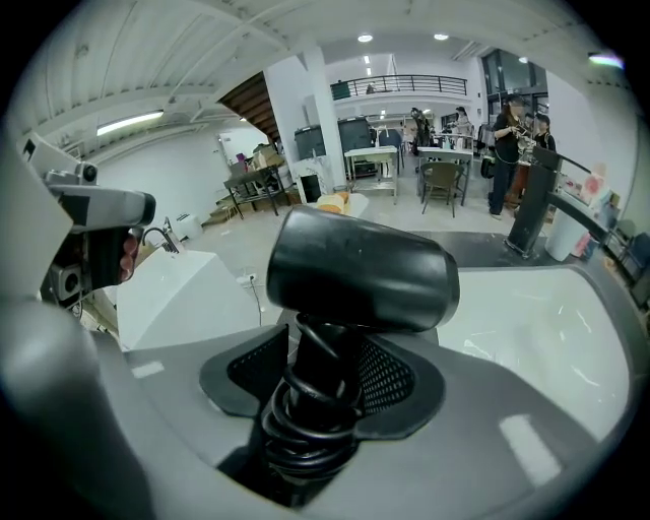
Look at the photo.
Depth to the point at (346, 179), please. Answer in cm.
246 centimetres from the camera.
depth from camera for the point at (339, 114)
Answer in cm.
About 519 centimetres.
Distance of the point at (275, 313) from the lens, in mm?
It's 1097 millimetres away.
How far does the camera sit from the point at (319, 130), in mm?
2086 millimetres or so.
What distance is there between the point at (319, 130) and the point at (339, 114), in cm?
Looks like 509 centimetres.
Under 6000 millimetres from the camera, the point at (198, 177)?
yes
